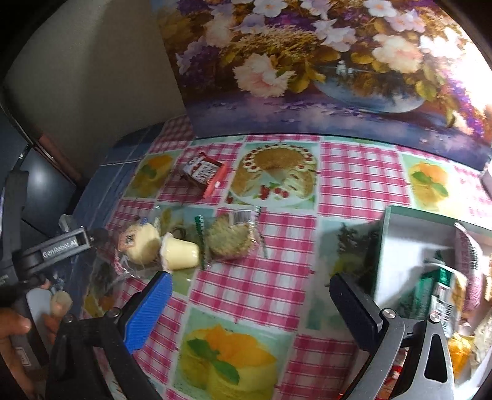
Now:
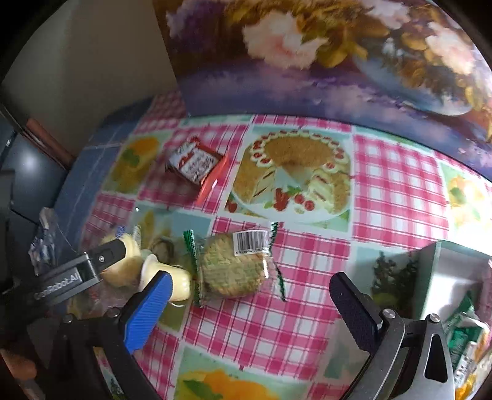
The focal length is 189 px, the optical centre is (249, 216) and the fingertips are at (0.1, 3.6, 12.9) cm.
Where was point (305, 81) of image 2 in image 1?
[281, 106]
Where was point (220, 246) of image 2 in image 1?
[220, 222]
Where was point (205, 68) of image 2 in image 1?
[207, 100]
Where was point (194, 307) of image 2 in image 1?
[199, 273]
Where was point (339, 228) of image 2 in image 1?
[307, 207]
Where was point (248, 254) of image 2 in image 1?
[239, 225]
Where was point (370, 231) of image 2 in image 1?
[333, 208]
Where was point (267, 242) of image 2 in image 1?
[252, 217]
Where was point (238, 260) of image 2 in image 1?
[232, 230]
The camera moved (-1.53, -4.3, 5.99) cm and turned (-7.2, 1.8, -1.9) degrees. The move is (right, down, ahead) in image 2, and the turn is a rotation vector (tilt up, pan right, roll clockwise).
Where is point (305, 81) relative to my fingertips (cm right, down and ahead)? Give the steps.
Match in image 1: (281, 106)
Lens distortion: too large to triangulate
Estimated depth ≈ 16.0 cm
Right of the camera ≈ 6.1 cm
Down from the camera ≈ -14.7 cm
Offset = (right, down, depth) - fingertips = (6.1, -14.7, 16.0) - (0.1, 3.6, 12.9) = (6.0, -18.3, 3.1) cm
Between the fingers? no
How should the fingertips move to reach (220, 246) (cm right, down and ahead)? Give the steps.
Match in image 1: (220, 222)
Lens distortion: small
With the camera's turn undone = (220, 222) rotated by (7.2, -1.8, 1.9) degrees = (214, 197)
Shift in y = 197 - 246 = -49 px
Pixels from centre = 197 - 216 = -19 px
Depth = (focal length * move down - pixels from centre * move ahead) / shift = (189 * (-4.3) - (-19) * 5.99) / (-49) = (-812.7 - (-113.81)) / (-49) = -698.89 / (-49) = 14.3 cm
Right of the camera = (x - centre x) * depth / focal length = (220 - 249) * 14.3 / 189 = -2.2 cm
Down from the camera = (y - centre y) * depth / focal length = (246 - 216) * 14.3 / 189 = 2.3 cm
Offset = (right, down, depth) - fingertips = (-2.2, 2.3, 14.3) - (0.1, 3.6, 12.9) = (-2.3, -1.3, 1.4) cm
Between the fingers? no
